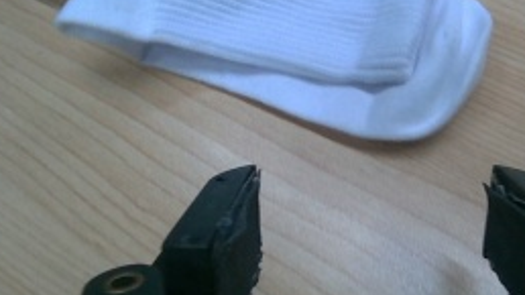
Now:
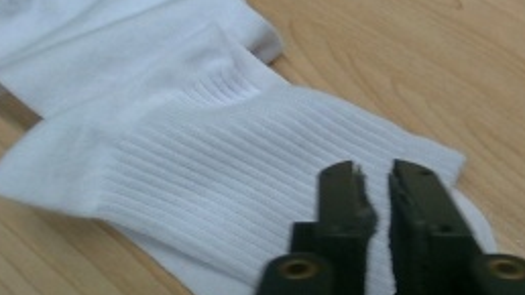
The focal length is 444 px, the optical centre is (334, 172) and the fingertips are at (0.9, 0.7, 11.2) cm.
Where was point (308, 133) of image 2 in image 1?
out of view
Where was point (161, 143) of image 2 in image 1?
out of view
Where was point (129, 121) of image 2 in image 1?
out of view
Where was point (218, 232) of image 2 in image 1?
[255, 38]
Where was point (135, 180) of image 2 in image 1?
[180, 8]
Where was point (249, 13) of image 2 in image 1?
out of view
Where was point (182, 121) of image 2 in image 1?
out of view
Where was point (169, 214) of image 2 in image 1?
[212, 32]
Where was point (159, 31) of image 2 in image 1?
out of view
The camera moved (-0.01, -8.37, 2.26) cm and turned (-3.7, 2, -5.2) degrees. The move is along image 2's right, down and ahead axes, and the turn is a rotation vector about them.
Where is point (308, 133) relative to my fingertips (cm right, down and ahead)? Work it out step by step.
Match in image 1: out of view, so can't triangulate
Depth: about 15.8 cm
Right of the camera = (x - centre x) * depth / focal length = (308 - 334) * 15.8 / 444 = -0.9 cm
Down from the camera = (y - centre y) * depth / focal length = (133 - 172) * 15.8 / 444 = -1.4 cm
Offset = (right, down, depth) - fingertips = (-0.9, -1.4, 15.8) - (0.9, 0.7, 11.2) = (-1.8, -2.1, 4.6) cm
Is that point where the fingertips would close? no
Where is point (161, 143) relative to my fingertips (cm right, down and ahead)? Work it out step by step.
Match in image 1: out of view, so can't triangulate
Depth: about 15.0 cm
Right of the camera = (x - centre x) * depth / focal length = (161 - 334) * 15.0 / 444 = -5.8 cm
Down from the camera = (y - centre y) * depth / focal length = (143 - 172) * 15.0 / 444 = -1.0 cm
Offset = (right, down, depth) - fingertips = (-5.8, -1.0, 15.0) - (0.9, 0.7, 11.2) = (-6.7, -1.7, 3.8) cm
Is that point where the fingertips would close? no
